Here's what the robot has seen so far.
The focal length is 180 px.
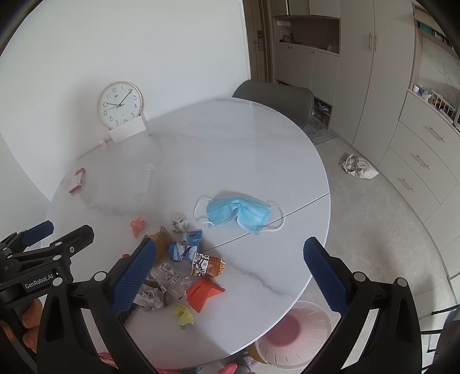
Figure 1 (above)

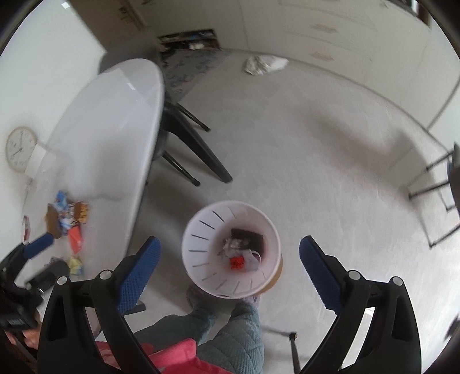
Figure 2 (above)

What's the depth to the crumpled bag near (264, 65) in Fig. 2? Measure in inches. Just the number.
49.6
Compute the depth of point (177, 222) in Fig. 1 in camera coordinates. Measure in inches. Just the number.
16.1
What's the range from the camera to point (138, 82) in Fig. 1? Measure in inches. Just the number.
26.6
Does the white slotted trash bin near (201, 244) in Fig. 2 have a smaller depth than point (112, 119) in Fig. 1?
yes
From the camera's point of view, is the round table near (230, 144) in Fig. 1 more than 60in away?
no
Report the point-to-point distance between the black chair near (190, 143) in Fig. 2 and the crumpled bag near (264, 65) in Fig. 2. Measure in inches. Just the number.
47.2
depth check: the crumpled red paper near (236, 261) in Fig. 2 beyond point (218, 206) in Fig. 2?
yes
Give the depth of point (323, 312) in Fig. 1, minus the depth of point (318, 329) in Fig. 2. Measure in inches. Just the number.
-9.7
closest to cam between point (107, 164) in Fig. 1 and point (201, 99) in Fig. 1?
point (107, 164) in Fig. 1
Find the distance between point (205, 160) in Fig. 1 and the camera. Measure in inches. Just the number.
22.7
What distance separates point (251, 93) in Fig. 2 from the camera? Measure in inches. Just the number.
49.8
